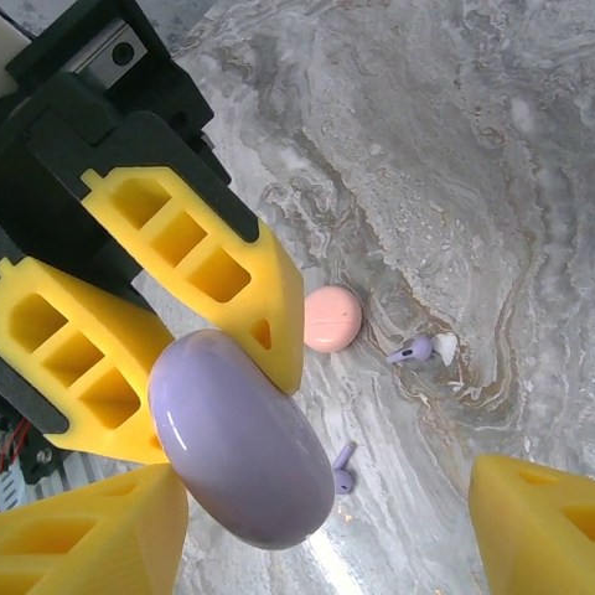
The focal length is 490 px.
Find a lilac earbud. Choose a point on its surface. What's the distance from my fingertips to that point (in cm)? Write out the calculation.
Where the fingertips would meet: pixel (328, 481), depth ≈ 9.3 cm
Lilac earbud: pixel (343, 458), depth ≈ 32.2 cm
Ahead = object depth - fingertip depth = 32.2 - 9.3 = 22.9 cm
Right of the fingertips ≈ 1.3 cm
Down from the fingertips ≈ 7.1 cm
Distance = sqrt(ahead^2 + right^2 + down^2) = sqrt(22.9^2 + 1.3^2 + 7.1^2) = 24.0 cm
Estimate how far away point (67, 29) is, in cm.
11.5
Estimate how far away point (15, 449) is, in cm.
45.2
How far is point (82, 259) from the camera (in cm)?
13.7
